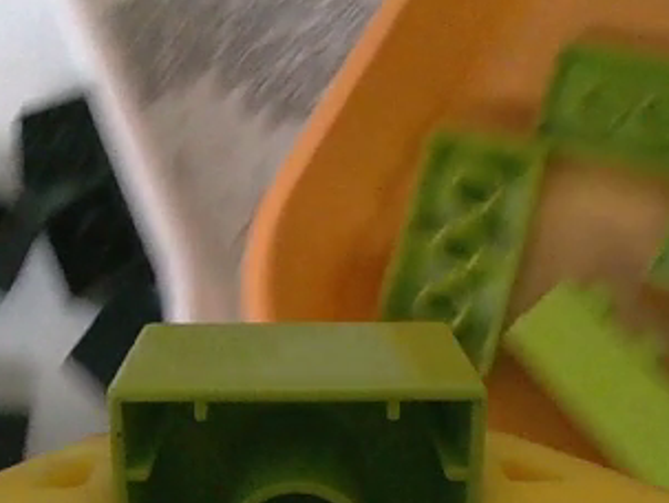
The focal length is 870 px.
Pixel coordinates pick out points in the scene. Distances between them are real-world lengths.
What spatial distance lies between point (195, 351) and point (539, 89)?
0.202 m

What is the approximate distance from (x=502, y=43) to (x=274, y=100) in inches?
2.99

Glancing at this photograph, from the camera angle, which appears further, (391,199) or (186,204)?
(186,204)

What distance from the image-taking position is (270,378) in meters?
0.072

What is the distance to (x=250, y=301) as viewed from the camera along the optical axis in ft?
0.657

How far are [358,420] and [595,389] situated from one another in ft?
0.475

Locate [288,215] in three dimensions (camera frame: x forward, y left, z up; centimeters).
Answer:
(20.5, 1.1, 0.9)

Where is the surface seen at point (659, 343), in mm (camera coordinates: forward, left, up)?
(236, -85, -24)

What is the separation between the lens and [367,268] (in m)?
0.243

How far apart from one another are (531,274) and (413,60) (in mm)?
70

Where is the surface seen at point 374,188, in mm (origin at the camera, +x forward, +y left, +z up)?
(236, -11, 17)

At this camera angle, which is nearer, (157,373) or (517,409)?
(157,373)

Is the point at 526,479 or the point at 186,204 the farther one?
the point at 186,204

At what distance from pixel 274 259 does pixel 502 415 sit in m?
0.081

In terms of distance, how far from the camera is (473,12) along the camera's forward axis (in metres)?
0.238

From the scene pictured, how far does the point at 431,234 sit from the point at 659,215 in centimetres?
6.3

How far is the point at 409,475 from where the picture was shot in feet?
0.257

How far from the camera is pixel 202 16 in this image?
298 mm

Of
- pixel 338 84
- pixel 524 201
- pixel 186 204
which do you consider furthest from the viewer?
pixel 186 204

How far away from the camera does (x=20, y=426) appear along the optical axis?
274 millimetres

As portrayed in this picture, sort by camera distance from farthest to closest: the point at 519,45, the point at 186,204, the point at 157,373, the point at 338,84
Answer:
the point at 186,204
the point at 519,45
the point at 338,84
the point at 157,373

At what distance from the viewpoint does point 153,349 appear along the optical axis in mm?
78

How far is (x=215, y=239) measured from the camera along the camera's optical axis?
278 millimetres
